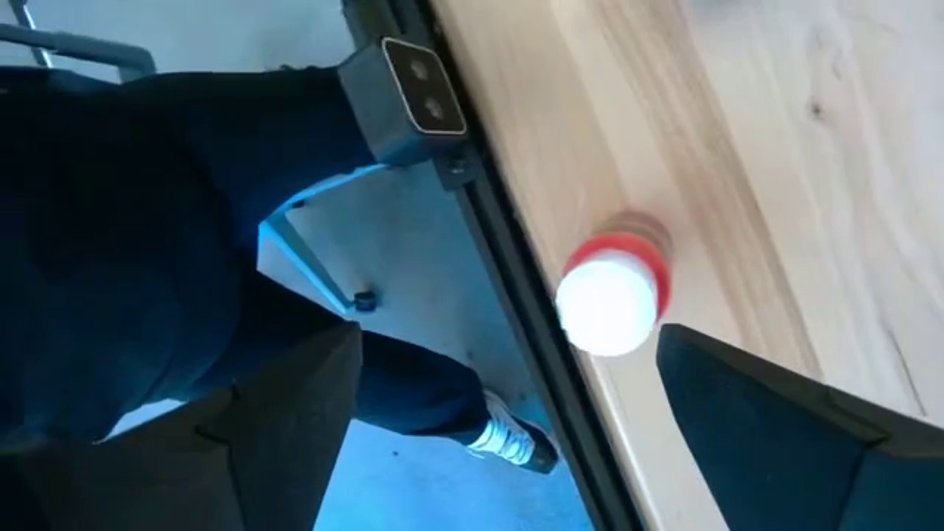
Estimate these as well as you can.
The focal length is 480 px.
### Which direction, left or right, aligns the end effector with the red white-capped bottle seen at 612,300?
right

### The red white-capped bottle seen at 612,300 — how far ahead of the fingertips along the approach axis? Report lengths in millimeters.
21

